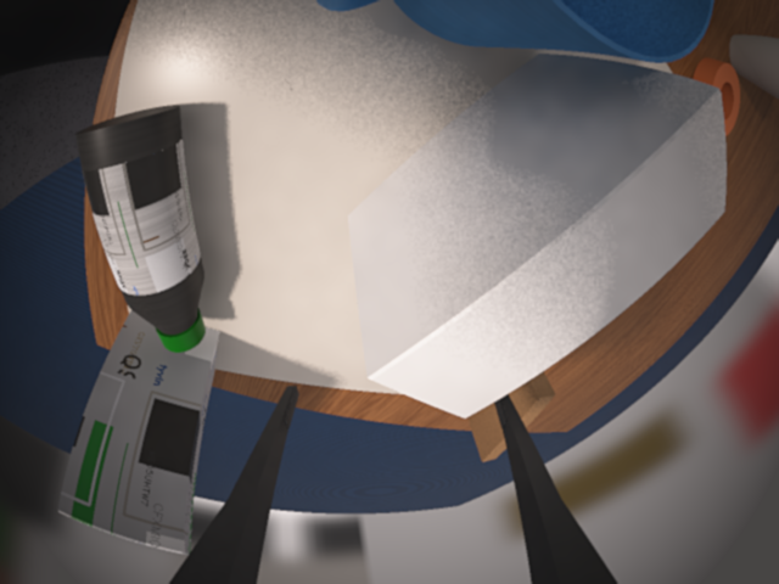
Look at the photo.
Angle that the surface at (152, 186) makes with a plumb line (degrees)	40
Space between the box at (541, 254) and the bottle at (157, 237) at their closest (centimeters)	7.5
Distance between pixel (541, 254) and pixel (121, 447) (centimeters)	19.5
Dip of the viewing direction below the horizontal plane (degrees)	49
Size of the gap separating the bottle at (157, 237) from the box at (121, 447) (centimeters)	1.1
